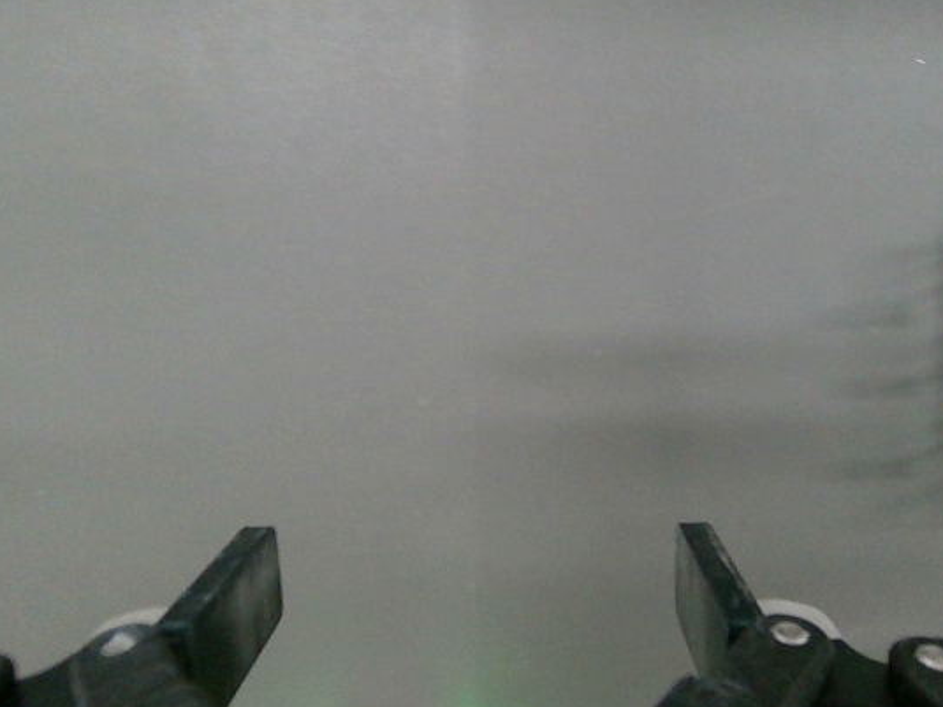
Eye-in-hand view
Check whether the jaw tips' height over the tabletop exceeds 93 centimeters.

nope

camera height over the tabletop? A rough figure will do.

The camera is at 57 centimeters.

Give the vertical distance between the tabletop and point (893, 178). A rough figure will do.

It's 0 centimeters up.

